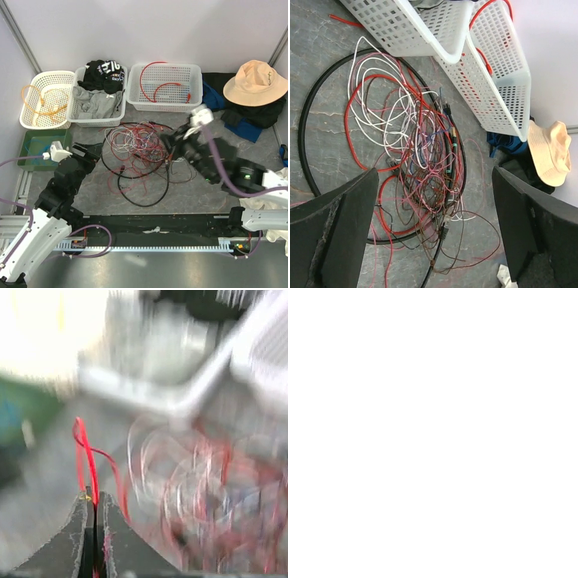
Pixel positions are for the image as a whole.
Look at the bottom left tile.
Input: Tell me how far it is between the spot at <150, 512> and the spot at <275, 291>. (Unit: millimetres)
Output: Close to 392 millimeters.
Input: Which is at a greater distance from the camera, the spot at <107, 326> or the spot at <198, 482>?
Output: I'd go with the spot at <107, 326>.
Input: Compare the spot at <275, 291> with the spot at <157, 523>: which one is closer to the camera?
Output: That's the spot at <157, 523>.
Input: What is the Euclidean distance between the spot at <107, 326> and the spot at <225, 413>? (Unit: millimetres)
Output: About 259 millimeters.
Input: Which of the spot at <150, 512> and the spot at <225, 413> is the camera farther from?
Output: The spot at <225, 413>, by depth.
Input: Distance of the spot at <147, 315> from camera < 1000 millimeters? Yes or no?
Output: Yes.
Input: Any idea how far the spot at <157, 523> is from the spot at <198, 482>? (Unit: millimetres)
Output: Estimated: 83 millimeters.
